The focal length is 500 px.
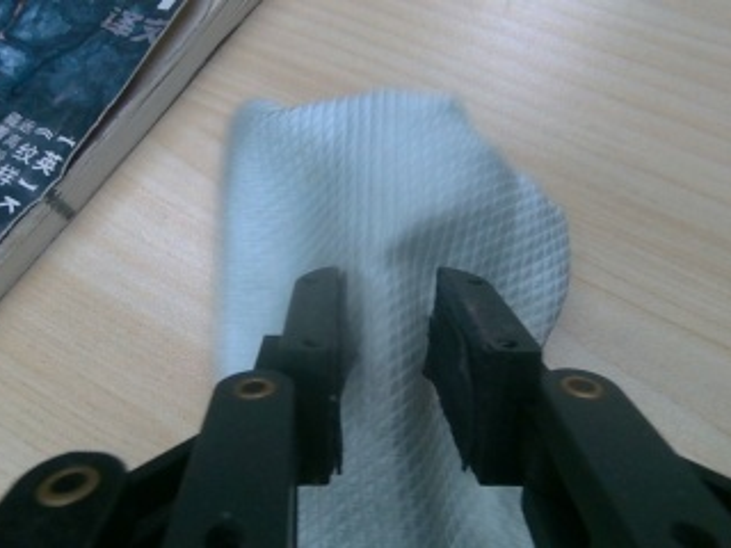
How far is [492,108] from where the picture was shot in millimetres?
171

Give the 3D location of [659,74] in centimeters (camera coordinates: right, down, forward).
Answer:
(10.3, -7.0, 17.9)

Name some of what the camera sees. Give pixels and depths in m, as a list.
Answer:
- cloth (396,195): 0.120 m

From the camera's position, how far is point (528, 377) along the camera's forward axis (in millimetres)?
74

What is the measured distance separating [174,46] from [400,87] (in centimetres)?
7.9

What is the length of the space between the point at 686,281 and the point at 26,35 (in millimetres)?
230

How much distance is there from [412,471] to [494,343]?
3.6 cm

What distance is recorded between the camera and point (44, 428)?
128mm

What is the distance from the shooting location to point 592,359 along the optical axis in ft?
0.458

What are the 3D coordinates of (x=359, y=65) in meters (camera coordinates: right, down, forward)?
(-0.002, -0.074, 0.176)

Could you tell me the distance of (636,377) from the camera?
138 millimetres

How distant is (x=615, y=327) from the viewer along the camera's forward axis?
143 millimetres

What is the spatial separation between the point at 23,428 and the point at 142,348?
3.6 centimetres

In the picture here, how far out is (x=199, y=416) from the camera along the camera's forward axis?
0.130 metres

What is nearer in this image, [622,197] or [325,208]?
[325,208]

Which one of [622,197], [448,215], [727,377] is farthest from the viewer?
[622,197]

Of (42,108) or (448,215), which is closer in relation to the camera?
(448,215)

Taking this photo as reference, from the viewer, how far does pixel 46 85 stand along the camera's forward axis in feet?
0.518
